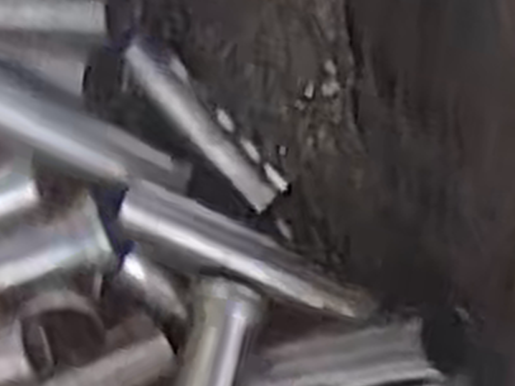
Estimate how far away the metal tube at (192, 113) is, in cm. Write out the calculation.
Endpoints: (128, 37), (268, 208)
Real size ≈ 16.2 cm
Size in pixels = √((268 − 128)² + (208 − 37)²) = 221 px
Focal length ≈ 1230 px
Distance = focal length × real size / size in pixels = 1230 × 16.2 / 221 = 90.2 cm
